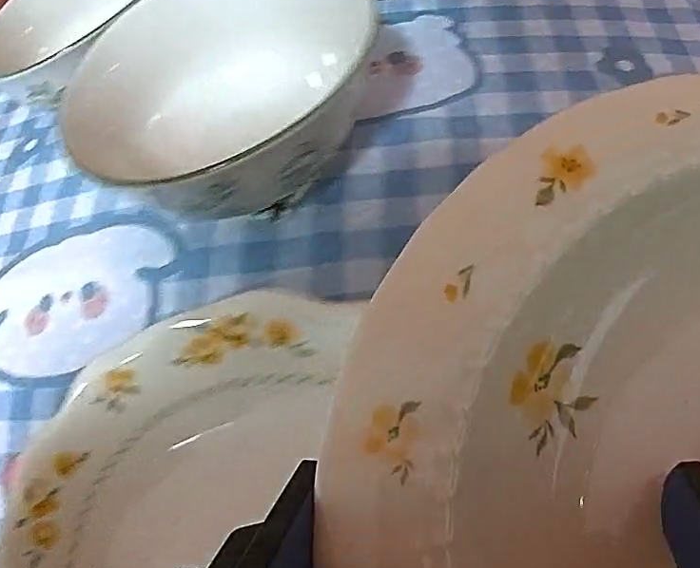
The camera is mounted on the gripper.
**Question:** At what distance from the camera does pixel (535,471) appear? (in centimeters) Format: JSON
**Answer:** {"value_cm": 10.9}

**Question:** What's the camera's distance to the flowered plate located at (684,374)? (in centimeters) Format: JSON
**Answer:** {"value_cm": 11.5}

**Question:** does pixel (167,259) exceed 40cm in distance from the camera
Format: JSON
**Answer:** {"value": false}

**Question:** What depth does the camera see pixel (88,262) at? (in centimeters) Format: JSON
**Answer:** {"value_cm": 25.9}

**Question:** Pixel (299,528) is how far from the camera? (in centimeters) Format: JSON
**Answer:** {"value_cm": 9.5}

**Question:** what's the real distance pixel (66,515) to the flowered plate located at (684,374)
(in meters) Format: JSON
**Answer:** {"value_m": 0.200}

